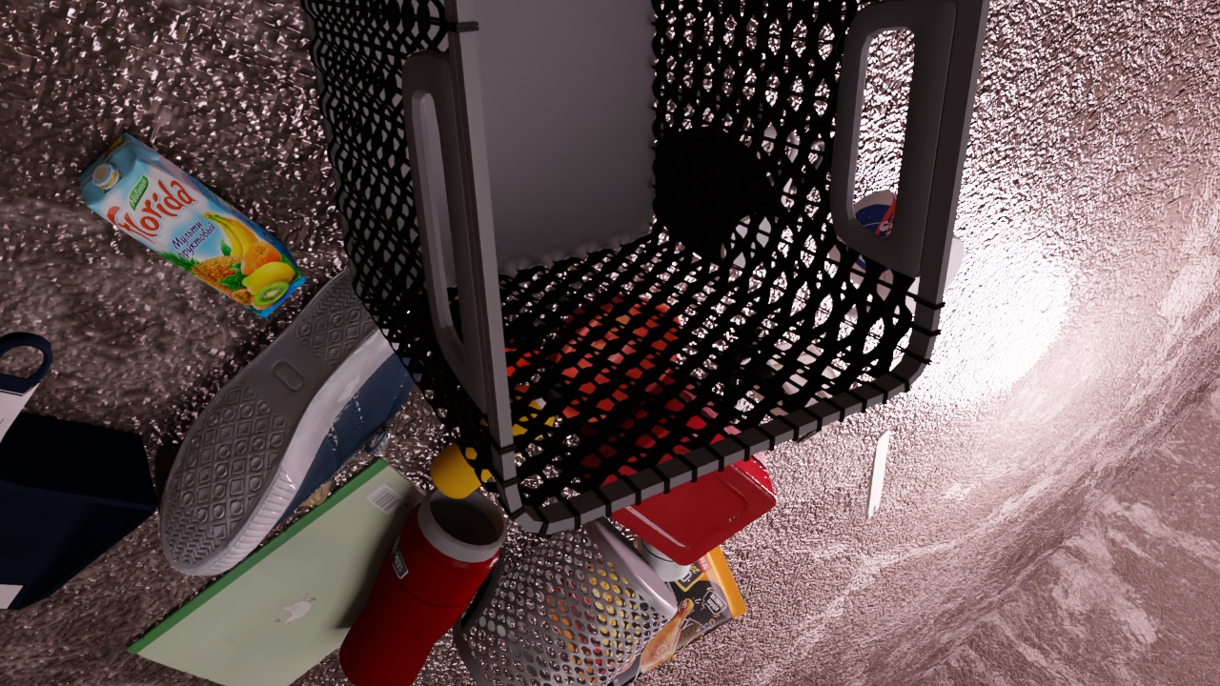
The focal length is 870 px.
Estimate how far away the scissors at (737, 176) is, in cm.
74.4
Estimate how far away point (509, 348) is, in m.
0.650
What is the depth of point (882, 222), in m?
0.811
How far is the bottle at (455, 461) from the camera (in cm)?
71.4
